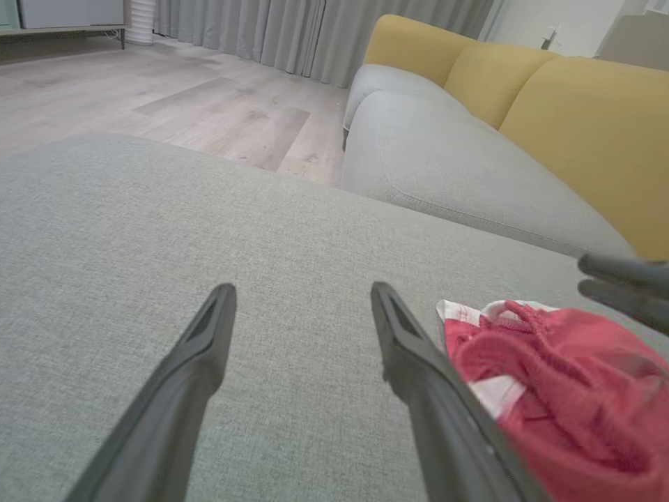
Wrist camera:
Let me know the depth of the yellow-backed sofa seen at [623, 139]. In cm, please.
89.5 centimetres
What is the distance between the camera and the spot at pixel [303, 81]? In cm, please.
321.6 centimetres
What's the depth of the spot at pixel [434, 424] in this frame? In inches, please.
2.7 inches
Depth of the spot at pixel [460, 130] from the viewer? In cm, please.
101.0 centimetres
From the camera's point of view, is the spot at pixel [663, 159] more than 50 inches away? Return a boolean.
false
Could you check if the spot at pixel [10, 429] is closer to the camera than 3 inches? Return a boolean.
false
